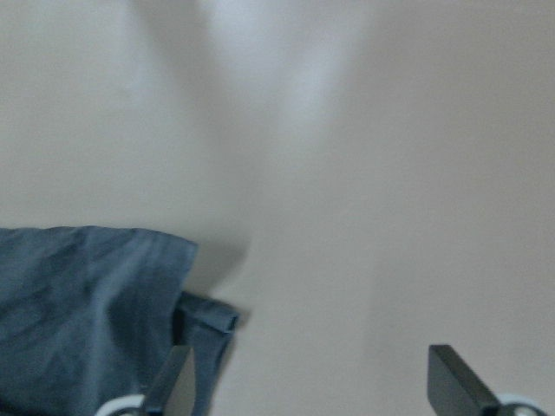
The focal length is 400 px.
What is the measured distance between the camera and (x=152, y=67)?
0.394 m

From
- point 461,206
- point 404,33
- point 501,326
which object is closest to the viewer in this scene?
point 501,326

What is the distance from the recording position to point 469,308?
9.20 inches

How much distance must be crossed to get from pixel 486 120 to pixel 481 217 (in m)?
0.080

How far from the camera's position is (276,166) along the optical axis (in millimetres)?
308

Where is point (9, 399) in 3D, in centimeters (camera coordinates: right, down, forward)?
(-17.7, 12.7, 26.2)

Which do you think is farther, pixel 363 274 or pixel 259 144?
pixel 259 144

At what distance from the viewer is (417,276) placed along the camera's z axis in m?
0.247

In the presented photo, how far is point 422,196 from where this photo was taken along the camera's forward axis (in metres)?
0.270

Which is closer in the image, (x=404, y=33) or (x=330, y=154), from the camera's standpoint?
(x=330, y=154)

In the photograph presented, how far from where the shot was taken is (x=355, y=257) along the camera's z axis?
10.27 inches

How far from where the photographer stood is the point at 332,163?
29.8 centimetres

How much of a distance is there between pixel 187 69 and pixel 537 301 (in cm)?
33.9

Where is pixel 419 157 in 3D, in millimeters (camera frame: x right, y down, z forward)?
(100, -35, 285)

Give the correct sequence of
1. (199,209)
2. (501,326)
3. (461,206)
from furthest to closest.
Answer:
(199,209) → (461,206) → (501,326)

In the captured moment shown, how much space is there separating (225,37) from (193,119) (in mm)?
100

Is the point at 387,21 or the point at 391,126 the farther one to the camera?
the point at 387,21

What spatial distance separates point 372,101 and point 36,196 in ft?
0.959

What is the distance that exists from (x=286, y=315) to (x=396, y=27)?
26.4cm

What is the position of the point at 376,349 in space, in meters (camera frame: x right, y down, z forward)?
(0.057, 0.084, 0.234)

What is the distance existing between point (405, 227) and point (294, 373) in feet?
0.378

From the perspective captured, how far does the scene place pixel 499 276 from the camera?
23.9 centimetres

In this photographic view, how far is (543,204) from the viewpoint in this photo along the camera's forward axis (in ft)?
0.825
